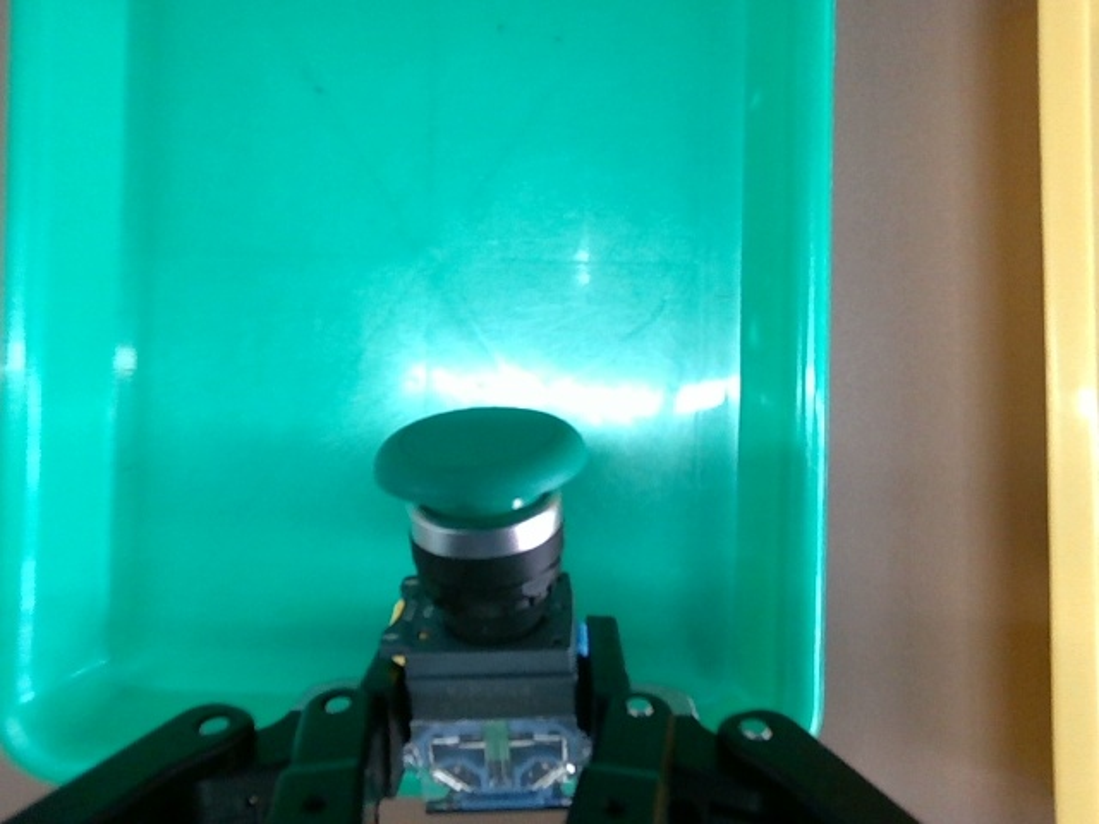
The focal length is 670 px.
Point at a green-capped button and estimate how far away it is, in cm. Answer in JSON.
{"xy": [483, 462], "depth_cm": 12.4}
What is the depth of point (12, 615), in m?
0.200
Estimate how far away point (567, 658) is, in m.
0.124
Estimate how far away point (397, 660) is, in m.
0.132
